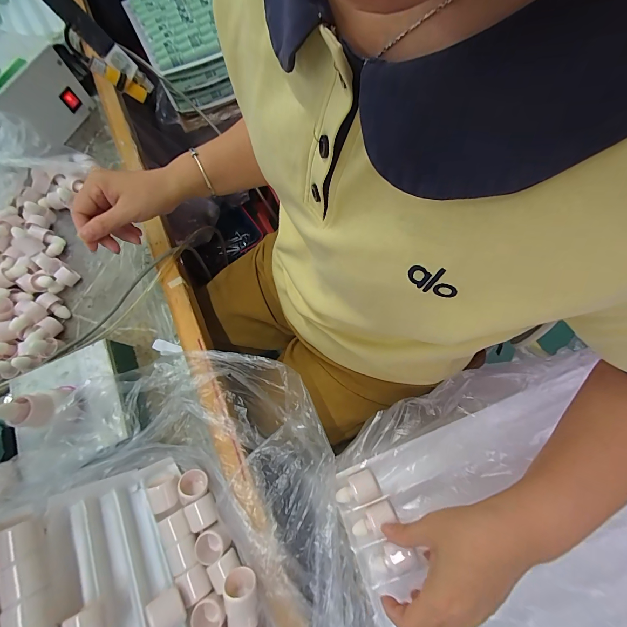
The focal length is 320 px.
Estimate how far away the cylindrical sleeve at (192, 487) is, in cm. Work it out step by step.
Edge pixels: (192, 468), (192, 502)
True size ≈ 3.6 cm
Apparent size = 502 - 468 = 34 px
Depth = focal length * true size / apparent size = 320 * 3.6 / 34 = 33.9 cm
